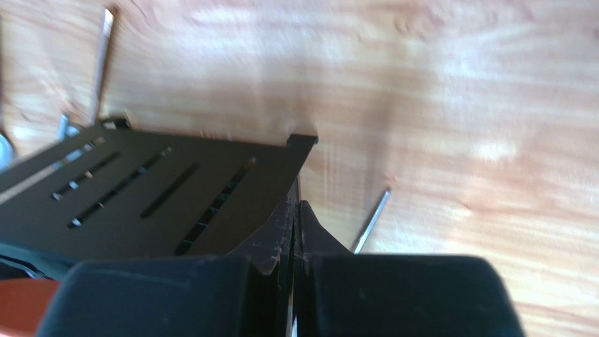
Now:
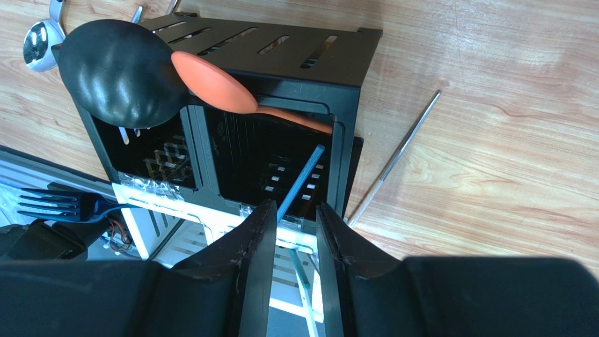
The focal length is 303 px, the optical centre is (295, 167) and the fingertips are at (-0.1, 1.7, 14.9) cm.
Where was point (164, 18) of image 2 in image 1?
[82, 136]
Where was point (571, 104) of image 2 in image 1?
[544, 198]
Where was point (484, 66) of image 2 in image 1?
[432, 161]
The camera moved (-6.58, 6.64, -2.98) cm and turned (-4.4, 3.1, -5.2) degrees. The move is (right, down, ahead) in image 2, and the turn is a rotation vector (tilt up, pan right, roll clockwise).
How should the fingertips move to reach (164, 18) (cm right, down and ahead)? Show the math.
Match in image 1: (82, 136)
Lens distortion: small
With the camera's turn undone = (82, 136) rotated by (4.4, -3.1, 5.2) degrees = (58, 89)
Shift in x = 58 - 164 = -106 px
Pixels from centre = 58 - 295 = -237 px
Depth = (focal length · move right - pixels from centre · move ahead) / shift = (303 · (-6.58) - (-237) · (-2.98)) / (-106) = (-1993.74 - 706.26) / (-106) = -2700 / (-106) = 25.5 cm
Right of the camera ≈ -11.2 cm
Down from the camera ≈ -12.7 cm
From the fingertips = (right, down, depth) - fingertips = (-11.2, -12.7, 25.5) - (-0.1, 1.7, 14.9) = (-11.1, -14.4, 10.6) cm
If I closed now, would that point be between the fingertips? no
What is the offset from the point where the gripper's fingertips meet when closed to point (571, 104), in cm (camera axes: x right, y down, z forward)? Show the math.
Match in image 1: (544, 198)
Lens distortion: small
With the camera's turn undone = (544, 198) rotated by (4.4, -3.1, 5.2) degrees = (513, 194)
Shift in y = 194 - 104 = 90 px
Pixels from centre = 194 - 167 = 27 px
Depth = (focal length · move down - pixels from centre · move ahead) / shift = (303 · 6.64 - 27 · (-2.98)) / 90 = (2011.92 - (-80.46)) / 90 = 2092.38 / 90 = 23.2 cm
Right of the camera ≈ 21.4 cm
Down from the camera ≈ -4.9 cm
From the fingertips = (right, down, depth) - fingertips = (21.4, -4.9, 23.2) - (-0.1, 1.7, 14.9) = (21.5, -6.6, 8.3) cm
If I closed now, would that point be between the fingertips? no
